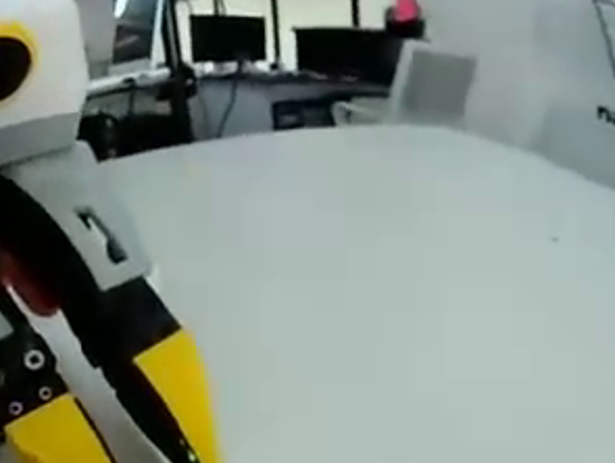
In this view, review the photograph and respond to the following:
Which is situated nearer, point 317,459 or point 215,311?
point 317,459

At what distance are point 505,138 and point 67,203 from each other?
1955mm

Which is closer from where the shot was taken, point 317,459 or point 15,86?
point 15,86

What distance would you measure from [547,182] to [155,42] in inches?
25.76

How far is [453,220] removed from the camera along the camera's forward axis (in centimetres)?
41.7

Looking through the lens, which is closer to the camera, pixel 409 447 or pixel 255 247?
pixel 409 447

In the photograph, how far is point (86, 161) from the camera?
0.14 meters

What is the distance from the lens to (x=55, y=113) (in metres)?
0.12

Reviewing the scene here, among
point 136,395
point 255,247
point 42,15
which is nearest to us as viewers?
point 42,15

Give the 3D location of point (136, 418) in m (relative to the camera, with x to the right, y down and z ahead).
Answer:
(-0.051, 0.057, 0.118)

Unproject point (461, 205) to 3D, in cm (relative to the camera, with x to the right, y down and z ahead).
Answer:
(17.0, -3.6, 46.6)

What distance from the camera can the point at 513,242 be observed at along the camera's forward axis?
1.265 feet

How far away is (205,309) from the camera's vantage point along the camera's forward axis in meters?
0.24

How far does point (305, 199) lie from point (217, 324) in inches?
8.64

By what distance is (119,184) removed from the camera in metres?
0.46

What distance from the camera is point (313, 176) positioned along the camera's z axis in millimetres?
504

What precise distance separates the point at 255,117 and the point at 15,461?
2083 millimetres

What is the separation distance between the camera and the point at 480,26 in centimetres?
193.7

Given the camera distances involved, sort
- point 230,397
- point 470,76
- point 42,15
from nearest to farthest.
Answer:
point 42,15, point 230,397, point 470,76

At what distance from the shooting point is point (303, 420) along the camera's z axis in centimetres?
16.8

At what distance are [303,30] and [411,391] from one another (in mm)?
3544

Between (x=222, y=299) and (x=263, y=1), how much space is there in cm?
415.5

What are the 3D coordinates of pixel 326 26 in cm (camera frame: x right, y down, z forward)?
(24.8, -166.8, 331.6)
